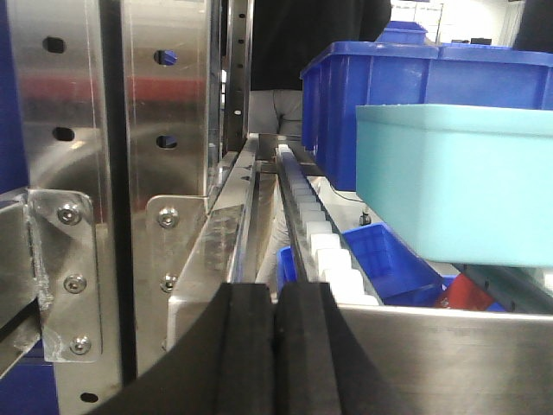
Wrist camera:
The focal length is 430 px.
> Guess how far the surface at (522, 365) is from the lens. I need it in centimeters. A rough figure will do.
approx. 19 cm
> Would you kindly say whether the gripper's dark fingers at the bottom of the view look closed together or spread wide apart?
The dark fingers look closed together.
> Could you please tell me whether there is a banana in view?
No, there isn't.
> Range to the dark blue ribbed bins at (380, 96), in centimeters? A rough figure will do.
approx. 48 cm
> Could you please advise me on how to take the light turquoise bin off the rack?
Please grip it securely by its rim and lift it steadily, keeping it level in case there is something inside.
